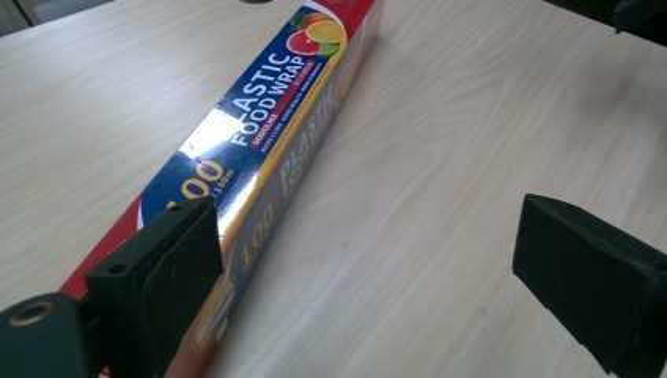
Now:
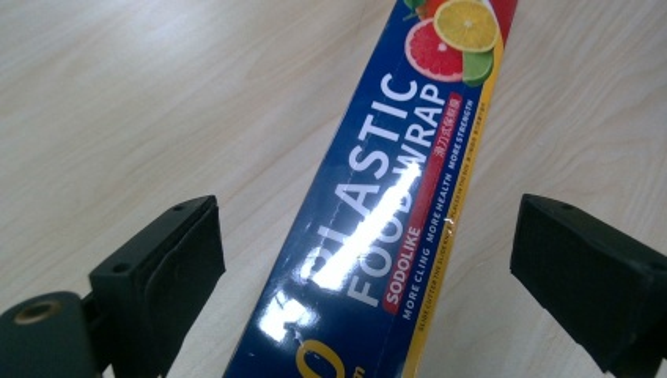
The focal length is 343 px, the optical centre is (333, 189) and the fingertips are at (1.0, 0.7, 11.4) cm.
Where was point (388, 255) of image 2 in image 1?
[257, 125]
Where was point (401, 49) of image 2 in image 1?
[284, 43]
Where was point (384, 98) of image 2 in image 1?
[269, 63]
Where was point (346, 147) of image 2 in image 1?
[243, 84]
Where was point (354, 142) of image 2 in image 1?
[248, 81]
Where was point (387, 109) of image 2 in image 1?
[270, 67]
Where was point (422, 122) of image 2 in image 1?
[289, 72]
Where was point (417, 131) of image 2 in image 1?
[285, 76]
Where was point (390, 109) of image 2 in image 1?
[272, 67]
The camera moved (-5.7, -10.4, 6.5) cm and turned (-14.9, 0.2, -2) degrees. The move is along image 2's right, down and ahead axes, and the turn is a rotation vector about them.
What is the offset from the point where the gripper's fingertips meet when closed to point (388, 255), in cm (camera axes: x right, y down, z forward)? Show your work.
Match in image 1: (257, 125)
Lens distortion: small
Without the rotation = (257, 125) rotated by (14.9, -0.2, 2) degrees = (253, 23)
Shift in y = 23 - 255 = -232 px
Pixels from centre = 23 - 189 = -166 px
Depth = (focal length * move down - pixels from centre * move ahead) / shift = (343 * (-10.4) - (-166) * 6.5) / (-232) = (-3567.2 - (-1079)) / (-232) = -2488.2 / (-232) = 10.7 cm
Right of the camera = (x - centre x) * depth / focal length = (388 - 333) * 10.7 / 343 = 1.7 cm
Down from the camera = (y - centre y) * depth / focal length = (255 - 189) * 10.7 / 343 = 2.1 cm
From the fingertips = (right, down, depth) - fingertips = (1.7, 2.1, 10.7) - (1.0, 0.7, 11.4) = (0.7, 1.4, -0.7) cm
Would closing now pinch that exact spot? maybe
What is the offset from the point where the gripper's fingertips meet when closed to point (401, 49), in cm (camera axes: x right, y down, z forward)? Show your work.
Match in image 1: (284, 43)
Lens distortion: small
Without the rotation = (284, 43) rotated by (14.9, -0.2, 2) degrees = (282, -81)
Shift in y = -81 - 49 = -130 px
Pixels from centre = -81 - 189 = -270 px
Depth = (focal length * move down - pixels from centre * move ahead) / shift = (343 * (-10.4) - (-270) * 6.5) / (-130) = (-3567.2 - (-1755)) / (-130) = -1812.2 / (-130) = 13.9 cm
Right of the camera = (x - centre x) * depth / focal length = (401 - 333) * 13.9 / 343 = 2.8 cm
Down from the camera = (y - centre y) * depth / focal length = (49 - 189) * 13.9 / 343 = -5.7 cm
From the fingertips = (right, down, depth) - fingertips = (2.8, -5.7, 13.9) - (1.0, 0.7, 11.4) = (1.8, -6.4, 2.5) cm
Would closing now pinch that exact spot? no
